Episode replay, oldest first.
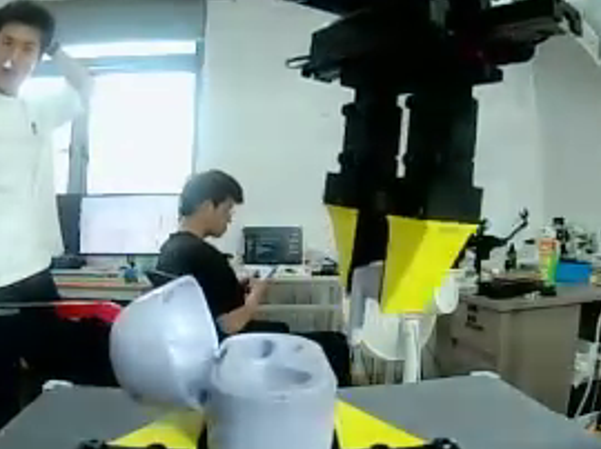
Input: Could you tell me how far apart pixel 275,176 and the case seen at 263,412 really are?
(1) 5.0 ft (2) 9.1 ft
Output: 2
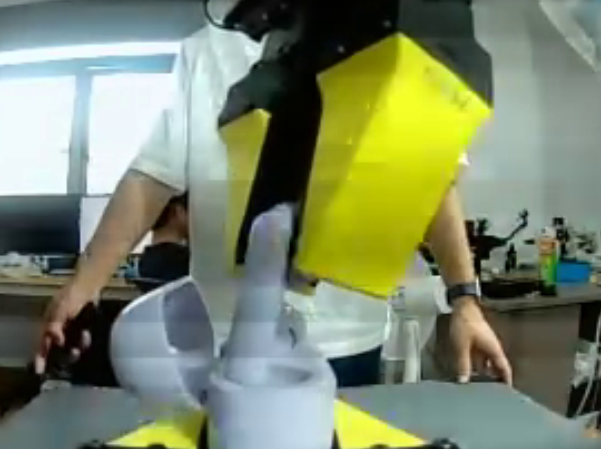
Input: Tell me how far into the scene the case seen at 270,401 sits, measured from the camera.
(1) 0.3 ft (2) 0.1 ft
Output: 1
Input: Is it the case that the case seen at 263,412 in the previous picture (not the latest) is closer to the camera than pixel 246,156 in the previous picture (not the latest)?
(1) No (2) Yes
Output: 2
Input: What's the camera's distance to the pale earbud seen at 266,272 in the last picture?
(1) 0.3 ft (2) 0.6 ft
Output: 1
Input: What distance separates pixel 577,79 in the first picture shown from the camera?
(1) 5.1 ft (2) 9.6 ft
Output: 2
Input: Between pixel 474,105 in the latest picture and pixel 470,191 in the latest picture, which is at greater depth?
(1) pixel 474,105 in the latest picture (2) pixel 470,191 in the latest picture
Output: 2
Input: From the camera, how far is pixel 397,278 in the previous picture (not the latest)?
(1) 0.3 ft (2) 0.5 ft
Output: 2
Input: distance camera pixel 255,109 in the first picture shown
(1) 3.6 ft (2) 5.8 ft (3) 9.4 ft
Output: 3
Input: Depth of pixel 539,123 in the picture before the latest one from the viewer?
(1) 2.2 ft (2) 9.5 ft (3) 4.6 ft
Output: 2
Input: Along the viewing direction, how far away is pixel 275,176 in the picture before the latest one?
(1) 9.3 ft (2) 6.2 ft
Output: 1
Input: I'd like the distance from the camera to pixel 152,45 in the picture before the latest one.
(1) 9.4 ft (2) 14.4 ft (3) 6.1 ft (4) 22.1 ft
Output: 1
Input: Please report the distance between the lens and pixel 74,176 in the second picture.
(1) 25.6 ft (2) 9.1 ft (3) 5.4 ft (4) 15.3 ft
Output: 2
